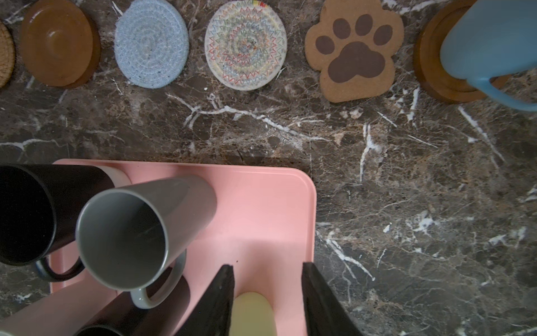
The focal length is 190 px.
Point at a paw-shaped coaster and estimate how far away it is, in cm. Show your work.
Pixel: (355, 39)
Edges: (305, 51), (396, 51)
Size in pixels = 396 - 305 = 91 px
True size: about 11.0 cm
Distance = focal length * true size / size in pixels = 190 * 11.0 / 91 = 23.0 cm
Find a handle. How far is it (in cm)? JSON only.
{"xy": [146, 302], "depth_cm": 17.1}
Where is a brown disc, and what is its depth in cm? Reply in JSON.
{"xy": [448, 89], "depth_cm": 22.3}
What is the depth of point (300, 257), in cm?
25.7
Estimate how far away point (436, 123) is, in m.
0.237
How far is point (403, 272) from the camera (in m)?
0.251
